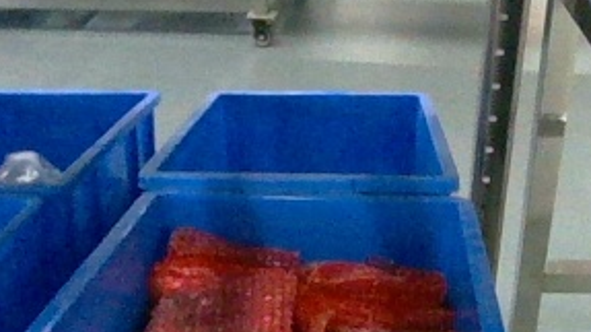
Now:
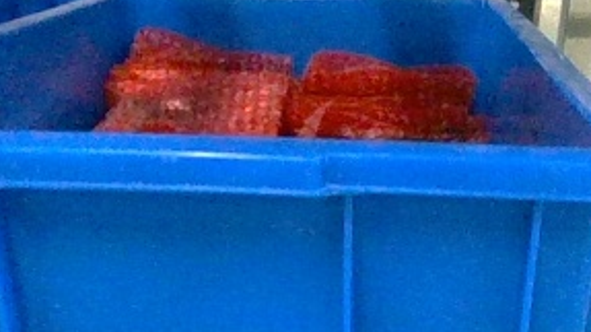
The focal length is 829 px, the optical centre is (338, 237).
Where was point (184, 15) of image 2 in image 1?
[212, 213]
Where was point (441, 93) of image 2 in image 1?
[419, 295]
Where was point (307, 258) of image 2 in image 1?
out of view
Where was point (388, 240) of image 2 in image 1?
out of view
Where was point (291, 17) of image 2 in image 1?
[298, 212]
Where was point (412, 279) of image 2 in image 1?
out of view
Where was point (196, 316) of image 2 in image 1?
out of view
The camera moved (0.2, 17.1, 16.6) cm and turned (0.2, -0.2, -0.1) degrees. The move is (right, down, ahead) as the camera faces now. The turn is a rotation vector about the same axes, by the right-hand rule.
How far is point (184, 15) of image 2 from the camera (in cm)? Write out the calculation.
Match in image 1: (212, 213)
Lens distortion: small
Without the rotation = (212, 213) rotated by (-0.2, 0.2, 0.1) degrees = (215, 216)
Shift in y = 216 − 15 = 201 px
Pixels from centre = 216 − 237 = -21 px
Depth = (focal length × move down − pixels from centre × move ahead) / shift = (829 × 17.1 − (-21) × 16.6) / 201 = (14175.9 − (-348.6)) / 201 = 14524.5 / 201 = 72.3 cm
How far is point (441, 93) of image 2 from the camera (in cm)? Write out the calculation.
Match in image 1: (419, 295)
Lens distortion: small
Without the rotation = (419, 295) rotated by (-0.2, 0.2, 0.1) degrees = (422, 298)
Shift in y = 298 − 93 = 205 px
Pixels from centre = 298 − 237 = 61 px
Depth = (focal length × move down − pixels from centre × move ahead) / shift = (829 × 17.1 − 61 × 16.6) / 205 = (14175.9 − 1012.6) / 205 = 13163.3 / 205 = 64.2 cm
